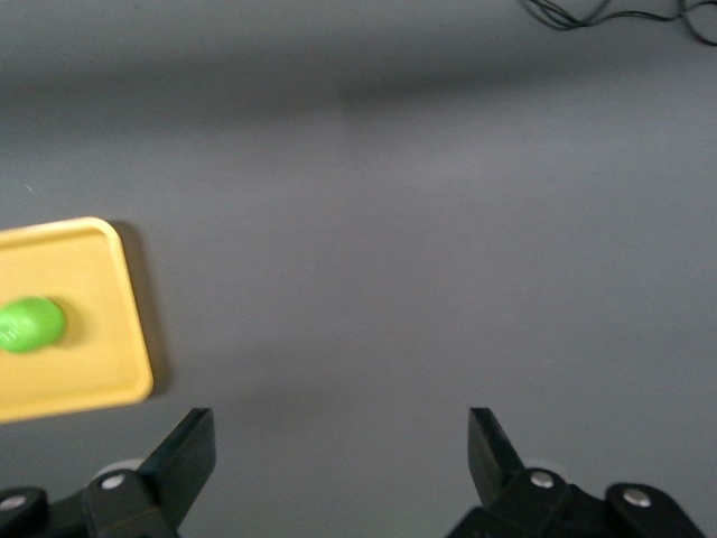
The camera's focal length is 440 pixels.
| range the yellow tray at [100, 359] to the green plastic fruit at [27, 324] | 108 millimetres. |
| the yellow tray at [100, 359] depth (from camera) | 640 millimetres. |
